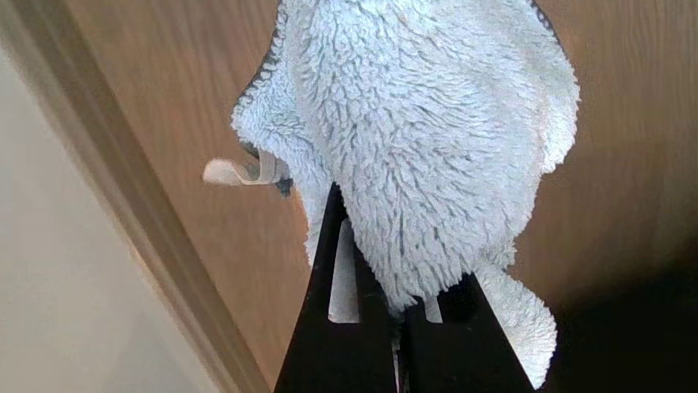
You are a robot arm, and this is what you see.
Question: Estimate depth: the floor at (659, 78). (in m)
Answer: Looks like 0.402 meters.

Question: What is the distance between the camera and the spot at pixel (175, 244), in m?
Answer: Its depth is about 0.507 meters.

Question: Relative to the camera, is the spot at pixel (75, 51) farther off than the spot at pixel (146, 354)?
Answer: nope

Question: What's the distance to the baseboard at (114, 172) from the camera position, in m?
Answer: Looks like 0.434 meters.

Question: Which is the closer of the two, the spot at pixel (67, 252) or the spot at pixel (583, 153)?
Answer: The spot at pixel (67, 252) is closest.

Question: the depth at the spot at pixel (218, 89), in m?
Answer: About 0.422 meters from the camera.

Question: how far is the baseboard at (114, 172) from the spot at pixel (175, 244) in real life
(in m)
Answer: They're about 0.108 meters apart.

